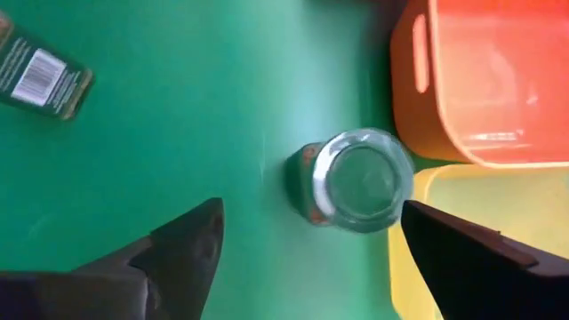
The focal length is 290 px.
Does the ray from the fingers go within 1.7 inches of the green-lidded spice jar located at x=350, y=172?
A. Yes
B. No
A

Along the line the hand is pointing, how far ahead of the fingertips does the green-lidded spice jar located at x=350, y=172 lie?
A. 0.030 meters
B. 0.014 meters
B

